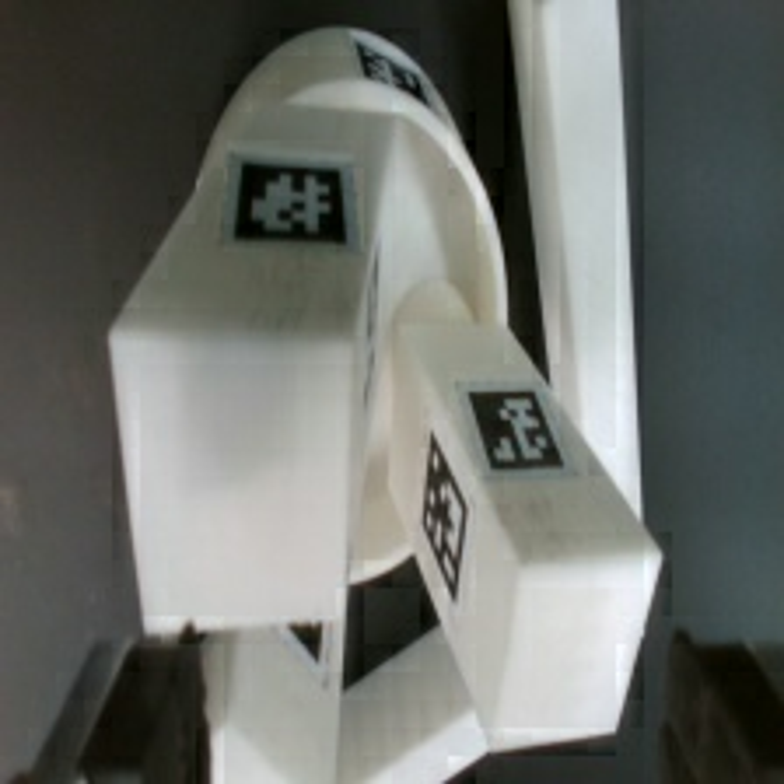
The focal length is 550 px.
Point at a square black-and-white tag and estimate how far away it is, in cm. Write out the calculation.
Pixel: (267, 201)
Endpoints: (233, 199), (348, 203)
Span in pixels = sqrt((348 - 233)^2 + (203 - 199)^2) = 115 px
Physical span: about 2.2 cm
Depth = focal length * physical span / span in pixels = 550 * 2.2 / 115 = 10.5 cm
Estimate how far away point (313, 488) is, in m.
0.093
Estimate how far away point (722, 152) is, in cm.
20.8
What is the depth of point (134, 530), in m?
0.090
